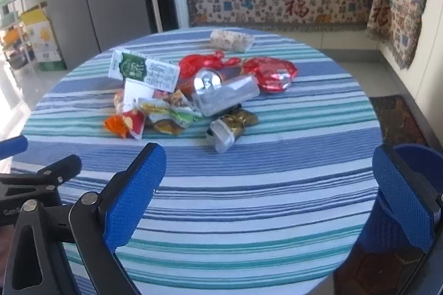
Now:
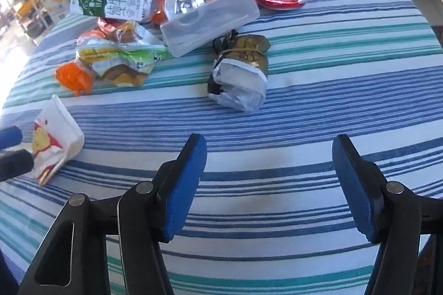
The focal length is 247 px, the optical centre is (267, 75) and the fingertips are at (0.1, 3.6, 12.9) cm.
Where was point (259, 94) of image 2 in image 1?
[261, 144]
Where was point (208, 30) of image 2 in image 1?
[223, 102]
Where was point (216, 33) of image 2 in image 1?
[229, 105]
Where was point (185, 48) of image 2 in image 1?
[209, 113]
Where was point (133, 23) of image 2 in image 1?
[179, 94]
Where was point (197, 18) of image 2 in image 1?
[216, 93]
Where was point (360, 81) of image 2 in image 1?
[323, 137]
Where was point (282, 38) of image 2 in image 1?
[273, 111]
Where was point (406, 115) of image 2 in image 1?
[349, 155]
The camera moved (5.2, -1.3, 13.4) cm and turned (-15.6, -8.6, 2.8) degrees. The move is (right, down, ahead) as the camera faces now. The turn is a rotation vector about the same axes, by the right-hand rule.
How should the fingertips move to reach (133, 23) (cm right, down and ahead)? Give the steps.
Same point in image 1: (179, 94)
Lens distortion: too large to triangulate
Depth ≈ 19.5 cm
Right of the camera ≈ -12.0 cm
Down from the camera ≈ -4.7 cm
From the fingertips = (right, down, depth) - fingertips = (-12.0, -4.7, 19.5) - (0.1, 3.6, 12.9) = (-12.1, -8.3, 6.6) cm
Between the fingers? no
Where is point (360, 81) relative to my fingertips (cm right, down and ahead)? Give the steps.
Same point in image 1: (323, 137)
Lens distortion: too large to triangulate
Depth ≈ 19.0 cm
Right of the camera ≈ 7.5 cm
Down from the camera ≈ 0.5 cm
From the fingertips = (right, down, depth) - fingertips = (7.5, 0.5, 19.0) - (0.1, 3.6, 12.9) = (7.4, -3.1, 6.1) cm
Between the fingers? no
